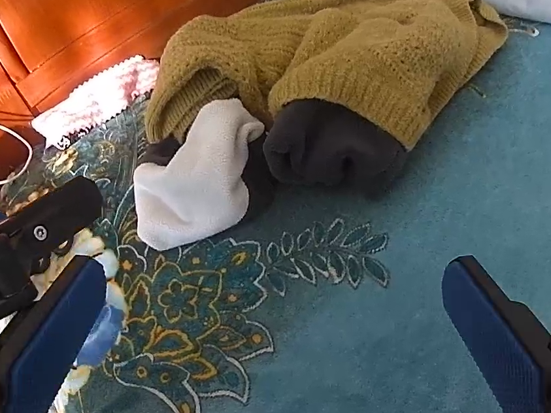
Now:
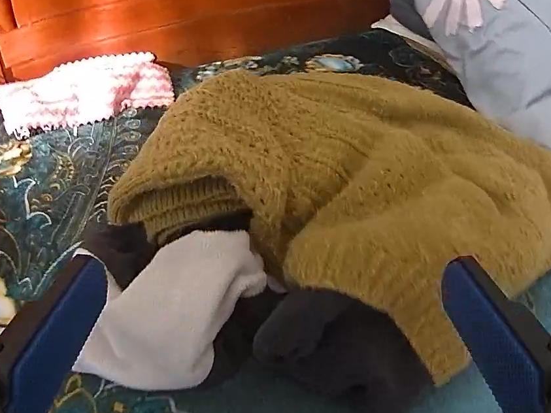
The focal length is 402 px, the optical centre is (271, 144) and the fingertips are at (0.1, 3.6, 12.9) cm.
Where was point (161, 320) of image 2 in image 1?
[199, 165]
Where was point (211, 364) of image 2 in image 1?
[248, 196]
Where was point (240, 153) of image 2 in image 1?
[213, 48]
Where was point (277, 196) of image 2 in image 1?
[246, 67]
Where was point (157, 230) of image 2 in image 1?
[183, 132]
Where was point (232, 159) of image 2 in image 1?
[209, 51]
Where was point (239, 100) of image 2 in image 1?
[206, 30]
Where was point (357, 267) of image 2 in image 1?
[307, 79]
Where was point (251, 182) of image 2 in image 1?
[225, 60]
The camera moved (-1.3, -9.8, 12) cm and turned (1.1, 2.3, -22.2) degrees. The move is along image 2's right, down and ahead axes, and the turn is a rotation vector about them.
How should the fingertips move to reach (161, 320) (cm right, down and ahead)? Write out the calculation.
In image 1: (199, 165)
Lens distortion: too large to triangulate
Depth ≈ 19.5 cm
Right of the camera ≈ -5.9 cm
Down from the camera ≈ 9.5 cm
Offset = (right, down, depth) - fingertips = (-5.9, 9.5, 19.5) - (0.1, 3.6, 12.9) = (-6.0, 5.9, 6.6) cm
Is that point where the fingertips would close? no
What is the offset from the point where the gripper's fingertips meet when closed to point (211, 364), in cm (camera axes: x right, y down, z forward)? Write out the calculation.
In image 1: (248, 196)
Lens distortion: too large to triangulate
Depth ≈ 21.3 cm
Right of the camera ≈ -3.6 cm
Down from the camera ≈ 13.2 cm
Offset = (right, down, depth) - fingertips = (-3.6, 13.2, 21.3) - (0.1, 3.6, 12.9) = (-3.7, 9.6, 8.4) cm
Is that point where the fingertips would close? no
